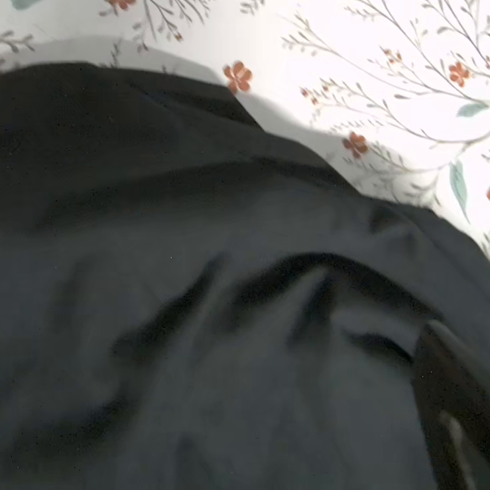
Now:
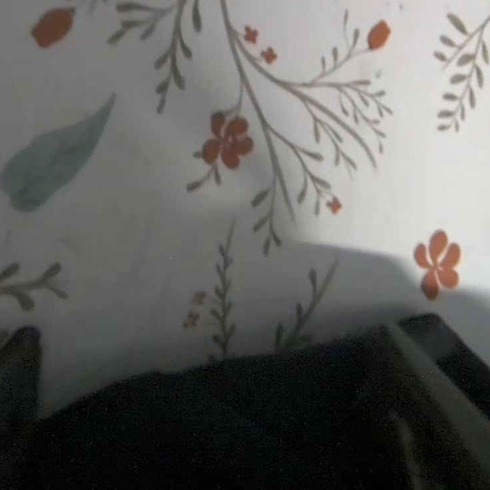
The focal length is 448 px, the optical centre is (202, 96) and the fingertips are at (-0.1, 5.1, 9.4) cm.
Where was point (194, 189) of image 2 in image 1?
[103, 15]
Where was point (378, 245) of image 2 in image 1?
[203, 61]
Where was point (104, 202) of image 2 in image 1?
[57, 12]
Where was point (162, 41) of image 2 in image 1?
out of view
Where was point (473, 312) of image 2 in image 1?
[259, 106]
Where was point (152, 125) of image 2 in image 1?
out of view
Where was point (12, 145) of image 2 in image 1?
out of view
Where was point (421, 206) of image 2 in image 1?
[229, 47]
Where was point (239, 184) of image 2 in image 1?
[126, 17]
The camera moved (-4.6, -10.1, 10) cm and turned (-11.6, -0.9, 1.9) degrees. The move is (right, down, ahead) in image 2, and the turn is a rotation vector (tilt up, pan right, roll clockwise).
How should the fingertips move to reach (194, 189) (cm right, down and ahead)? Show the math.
Same point in image 1: (103, 15)
Lens distortion: small
With the camera's turn undone = (103, 15) rotated by (11.6, 0.9, -1.9) degrees = (100, -80)
Parallax in y = -80 - 189 = -269 px
Pixels from centre = -80 - 96 = -176 px
Depth = (focal length · move down - pixels from centre · move ahead) / parallax = (448 · (-10.1) - (-176) · 10) / (-269) = (-4524.8 - (-1760)) / (-269) = -2764.8 / (-269) = 10.3 cm
Right of the camera = (x - centre x) · depth / focal length = (194 - 202) · 10.3 / 448 = -0.2 cm
Down from the camera = (y - centre y) · depth / focal length = (189 - 96) · 10.3 / 448 = 2.1 cm
From the fingertips = (right, down, depth) - fingertips = (-0.2, 2.1, 10.3) - (-0.1, 5.1, 9.4) = (-0.1, -3.0, 0.9) cm
Would closing now pinch that exact spot? no
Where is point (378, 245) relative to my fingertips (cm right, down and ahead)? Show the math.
Same point in image 1: (203, 61)
Lens distortion: small
With the camera's turn undone = (203, 61) rotated by (11.6, 0.9, -1.9) degrees = (207, -33)
Parallax in y = -33 - 245 = -278 px
Pixels from centre = -33 - 96 = -129 px
Depth = (focal length · move down - pixels from centre · move ahead) / parallax = (448 · (-10.1) - (-129) · 10) / (-278) = (-4524.8 - (-1290)) / (-278) = -3234.8 / (-278) = 11.6 cm
Right of the camera ≈ 4.6 cm
Down from the camera ≈ 3.6 cm
From the fingertips = (right, down, depth) - fingertips = (4.6, 3.6, 11.6) - (-0.1, 5.1, 9.4) = (4.7, -1.5, 2.2) cm
Would closing now pinch that exact spot? no
